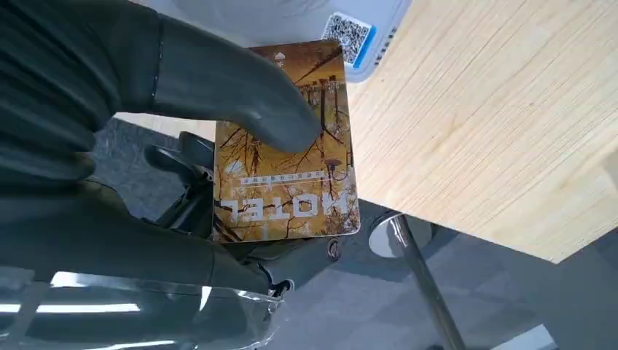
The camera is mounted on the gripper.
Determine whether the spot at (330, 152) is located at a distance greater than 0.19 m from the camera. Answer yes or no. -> No.
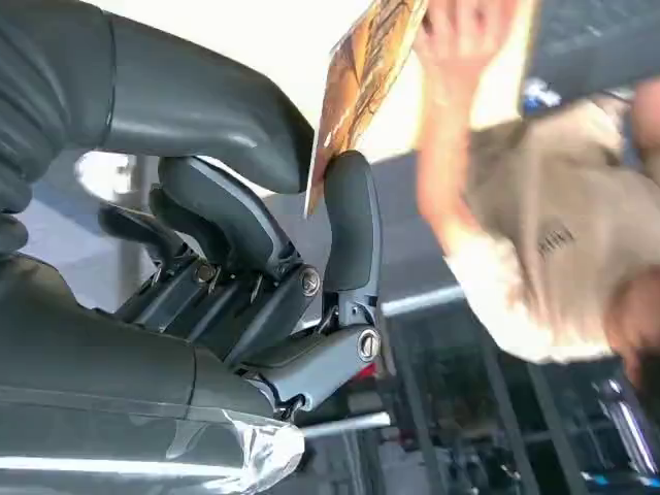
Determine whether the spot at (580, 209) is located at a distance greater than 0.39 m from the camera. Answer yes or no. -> Yes.
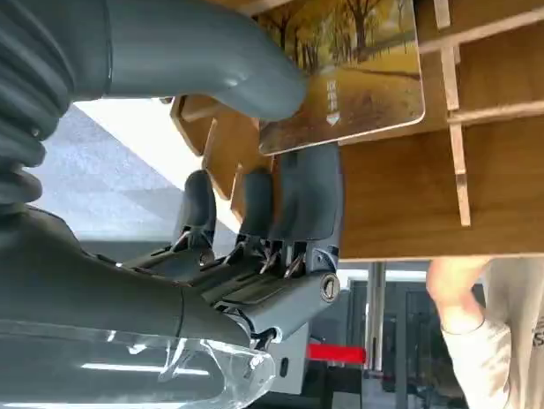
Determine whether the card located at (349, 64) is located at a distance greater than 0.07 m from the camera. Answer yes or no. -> Yes.
